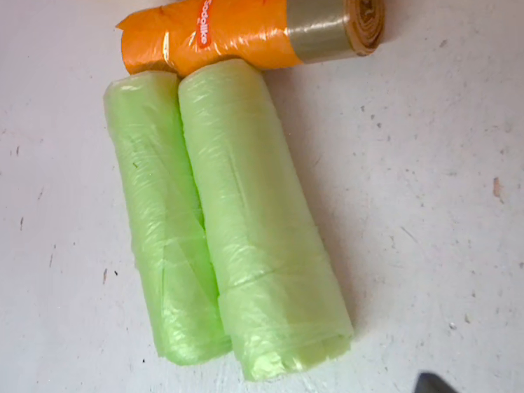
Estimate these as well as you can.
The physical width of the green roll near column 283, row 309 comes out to 49 mm.
